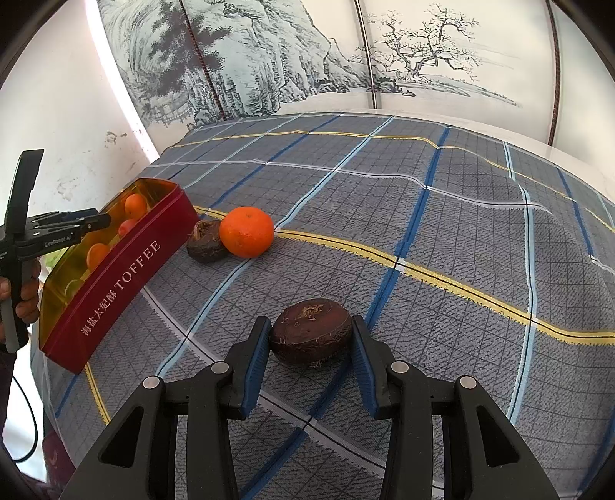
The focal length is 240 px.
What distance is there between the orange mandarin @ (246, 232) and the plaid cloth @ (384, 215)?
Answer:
109 mm
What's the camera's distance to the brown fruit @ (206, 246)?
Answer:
176 mm
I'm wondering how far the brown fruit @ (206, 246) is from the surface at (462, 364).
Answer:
193 mm
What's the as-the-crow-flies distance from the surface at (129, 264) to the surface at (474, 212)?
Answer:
313 mm
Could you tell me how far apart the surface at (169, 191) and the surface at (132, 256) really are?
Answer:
94 mm
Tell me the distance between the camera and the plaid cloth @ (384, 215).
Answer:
183 mm
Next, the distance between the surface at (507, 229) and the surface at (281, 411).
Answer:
213 mm
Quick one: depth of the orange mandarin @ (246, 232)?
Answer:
162 mm
